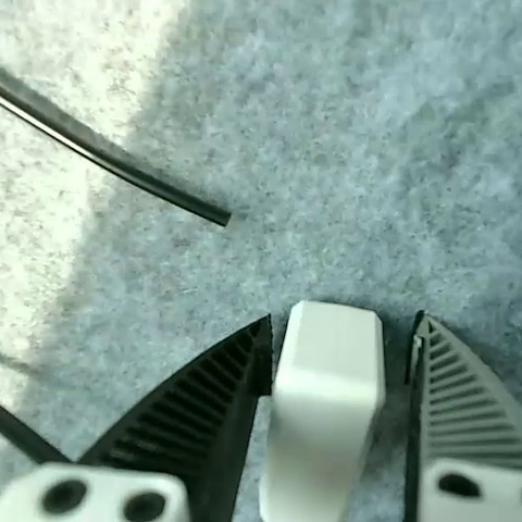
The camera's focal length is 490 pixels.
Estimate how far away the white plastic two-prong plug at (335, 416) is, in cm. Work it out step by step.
Actual size ~ 2.3 cm
Endpoints: (271, 408), (373, 422)
Size in the image = sqrt((373 - 271)**2 + (422 - 408)**2) = 103 px
Depth = focal length * actual size / size in the image = 490 * 2.3 / 103 = 10.9 cm
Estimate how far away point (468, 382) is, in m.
0.101
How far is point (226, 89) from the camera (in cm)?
11.6
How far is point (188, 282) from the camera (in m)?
0.135
